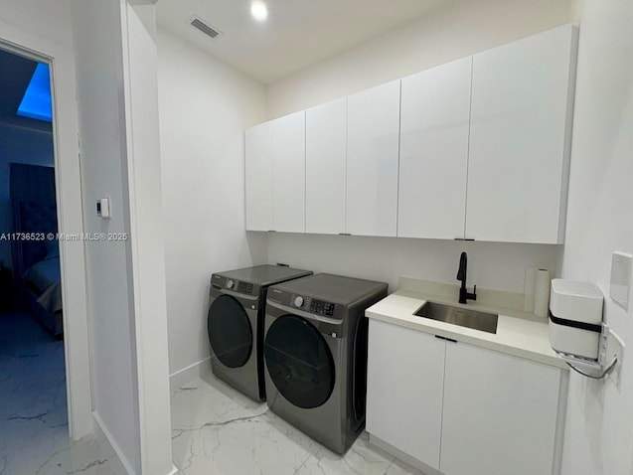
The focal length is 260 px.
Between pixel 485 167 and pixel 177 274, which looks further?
pixel 177 274

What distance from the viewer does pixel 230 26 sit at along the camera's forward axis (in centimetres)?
188

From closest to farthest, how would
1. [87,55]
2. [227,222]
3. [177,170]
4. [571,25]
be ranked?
[571,25] → [87,55] → [177,170] → [227,222]

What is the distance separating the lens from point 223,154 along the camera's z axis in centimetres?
236

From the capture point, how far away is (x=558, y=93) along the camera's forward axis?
1.17m

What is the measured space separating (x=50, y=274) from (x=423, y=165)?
10.0 ft

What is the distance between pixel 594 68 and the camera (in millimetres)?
911

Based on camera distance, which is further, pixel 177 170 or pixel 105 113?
pixel 177 170

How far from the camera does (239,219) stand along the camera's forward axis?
2.55 meters

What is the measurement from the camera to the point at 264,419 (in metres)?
1.82

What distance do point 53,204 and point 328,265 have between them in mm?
1972

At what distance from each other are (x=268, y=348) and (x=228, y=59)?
2.43m

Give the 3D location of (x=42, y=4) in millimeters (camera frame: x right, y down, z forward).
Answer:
(-1495, -1271, 1412)

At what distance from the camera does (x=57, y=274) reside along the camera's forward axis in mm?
2084

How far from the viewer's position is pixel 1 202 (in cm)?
190

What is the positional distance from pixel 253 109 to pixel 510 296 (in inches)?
105

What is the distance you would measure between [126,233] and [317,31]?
1.90 m

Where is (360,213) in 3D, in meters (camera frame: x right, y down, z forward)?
(0.31, -0.17, 1.83)

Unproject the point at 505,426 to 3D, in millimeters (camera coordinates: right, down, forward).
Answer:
(842, 844, 1153)

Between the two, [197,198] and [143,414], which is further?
[197,198]

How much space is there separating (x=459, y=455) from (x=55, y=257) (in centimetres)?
283

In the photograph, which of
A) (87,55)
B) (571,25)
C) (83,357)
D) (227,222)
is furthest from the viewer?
(227,222)

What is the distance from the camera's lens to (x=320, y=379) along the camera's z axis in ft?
5.09
